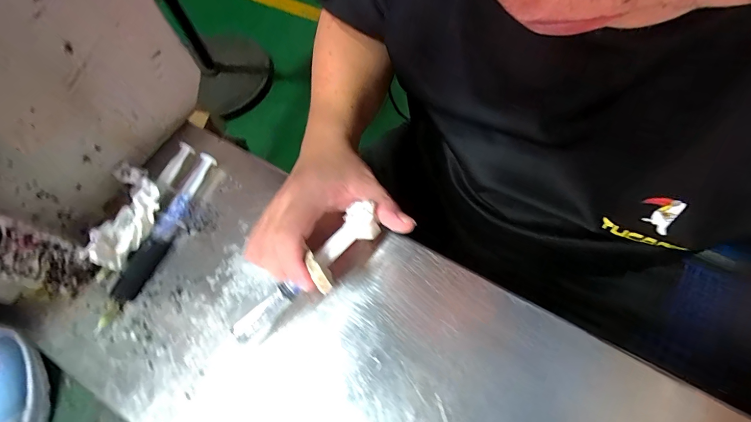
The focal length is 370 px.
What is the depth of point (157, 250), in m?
0.324
